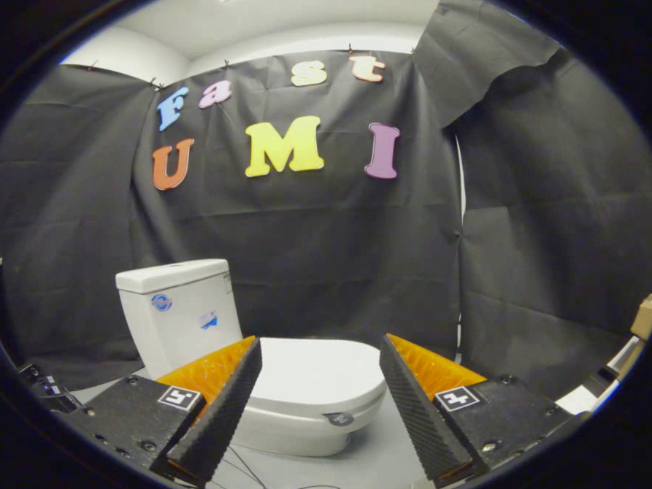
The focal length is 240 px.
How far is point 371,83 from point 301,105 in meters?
0.398

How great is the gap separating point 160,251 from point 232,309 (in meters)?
0.820

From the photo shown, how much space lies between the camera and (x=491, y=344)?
24.46 inches

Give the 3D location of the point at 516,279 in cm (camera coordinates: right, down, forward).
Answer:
(61.5, 12.7, 56.0)

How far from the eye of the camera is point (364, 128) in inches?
38.08

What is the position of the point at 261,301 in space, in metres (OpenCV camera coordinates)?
(-0.343, 0.342, 1.178)

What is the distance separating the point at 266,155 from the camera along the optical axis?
103.9 centimetres

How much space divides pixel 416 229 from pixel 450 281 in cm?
31.7

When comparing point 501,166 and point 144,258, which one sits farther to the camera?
point 144,258

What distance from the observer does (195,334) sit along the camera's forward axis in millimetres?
506

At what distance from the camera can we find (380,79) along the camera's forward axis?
91.8 centimetres

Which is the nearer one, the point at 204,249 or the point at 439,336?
the point at 439,336

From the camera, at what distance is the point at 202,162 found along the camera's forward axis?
108.9 cm

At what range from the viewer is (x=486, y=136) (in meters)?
0.627

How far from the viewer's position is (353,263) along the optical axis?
109.4cm

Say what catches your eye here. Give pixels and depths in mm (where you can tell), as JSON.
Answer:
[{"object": "pale floor", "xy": [378, 456]}, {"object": "white toilet", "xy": [307, 371]}, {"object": "black cloth wall", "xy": [326, 252], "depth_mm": 1097}]

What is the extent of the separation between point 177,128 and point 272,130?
0.699 metres
